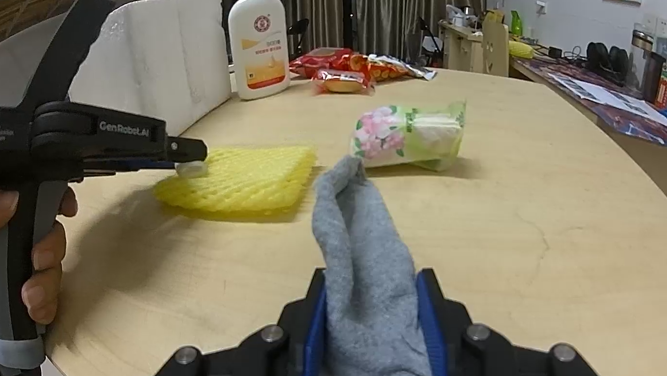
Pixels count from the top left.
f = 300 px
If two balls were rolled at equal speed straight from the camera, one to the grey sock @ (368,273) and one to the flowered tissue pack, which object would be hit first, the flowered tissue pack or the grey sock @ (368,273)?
the grey sock
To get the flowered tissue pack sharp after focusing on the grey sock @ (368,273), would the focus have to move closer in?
no
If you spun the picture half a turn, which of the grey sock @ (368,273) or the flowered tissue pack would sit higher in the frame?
the grey sock
